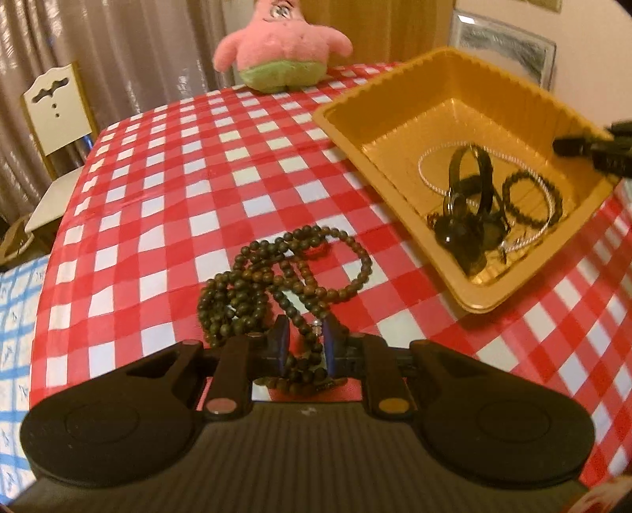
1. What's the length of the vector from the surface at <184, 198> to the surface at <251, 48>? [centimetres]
30.0 cm
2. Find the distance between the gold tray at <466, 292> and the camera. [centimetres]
15.0 cm
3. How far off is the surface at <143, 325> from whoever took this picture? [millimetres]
195 mm
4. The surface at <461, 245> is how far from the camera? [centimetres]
17.4 cm
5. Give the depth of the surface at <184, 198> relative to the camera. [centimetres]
29.0 cm
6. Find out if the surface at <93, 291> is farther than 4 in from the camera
yes
